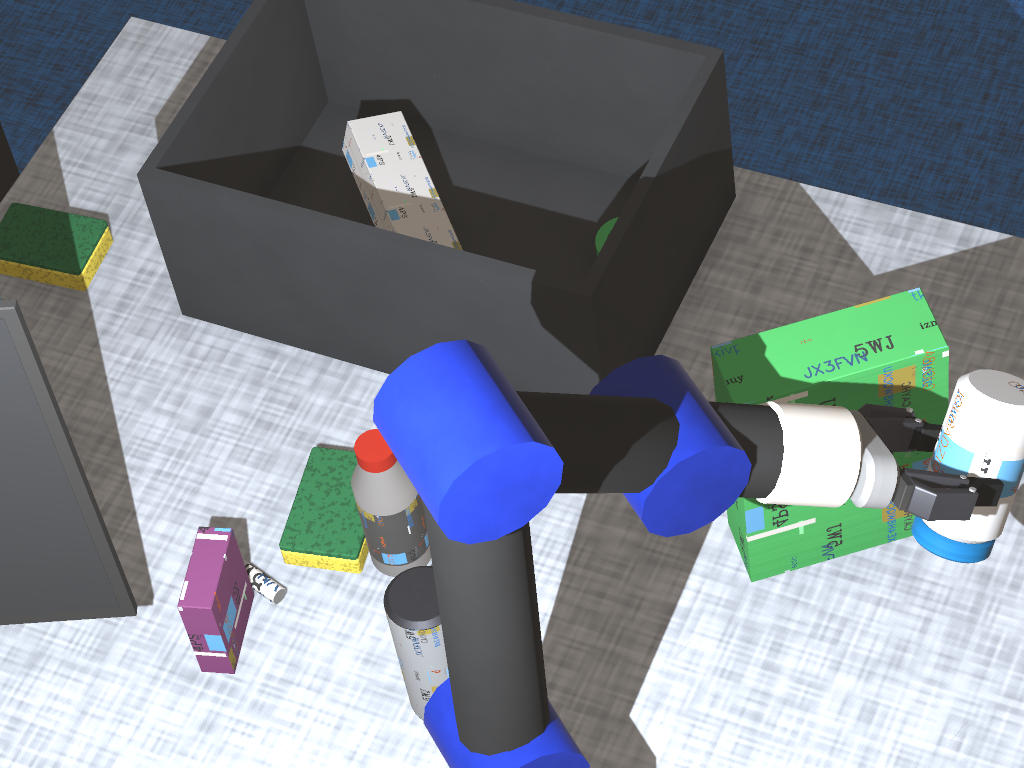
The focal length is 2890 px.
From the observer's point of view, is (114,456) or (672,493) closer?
(672,493)

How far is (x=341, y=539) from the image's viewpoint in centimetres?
215.8

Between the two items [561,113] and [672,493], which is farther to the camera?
[561,113]

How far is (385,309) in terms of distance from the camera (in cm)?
221.3

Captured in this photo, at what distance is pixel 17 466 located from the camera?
1856mm

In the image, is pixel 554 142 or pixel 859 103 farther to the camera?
pixel 859 103

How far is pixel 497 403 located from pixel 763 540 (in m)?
0.517

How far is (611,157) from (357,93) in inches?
9.22

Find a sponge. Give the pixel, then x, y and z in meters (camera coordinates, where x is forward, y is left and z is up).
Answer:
(325, 516), at (2.173, 0.140, -0.100)

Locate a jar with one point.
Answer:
(979, 452)

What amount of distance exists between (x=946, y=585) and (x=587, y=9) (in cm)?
173.7

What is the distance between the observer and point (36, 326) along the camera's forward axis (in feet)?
7.733

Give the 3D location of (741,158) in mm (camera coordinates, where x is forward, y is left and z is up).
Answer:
(3517, -279, 274)

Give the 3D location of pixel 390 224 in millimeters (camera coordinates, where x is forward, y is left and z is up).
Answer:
(2299, 97, 127)

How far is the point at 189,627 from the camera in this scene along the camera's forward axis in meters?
2.081

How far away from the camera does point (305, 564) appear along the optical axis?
2.173 m

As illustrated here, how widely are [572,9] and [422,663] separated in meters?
1.836

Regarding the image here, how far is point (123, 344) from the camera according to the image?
2.334 metres

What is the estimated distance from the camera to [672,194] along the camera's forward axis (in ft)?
7.216
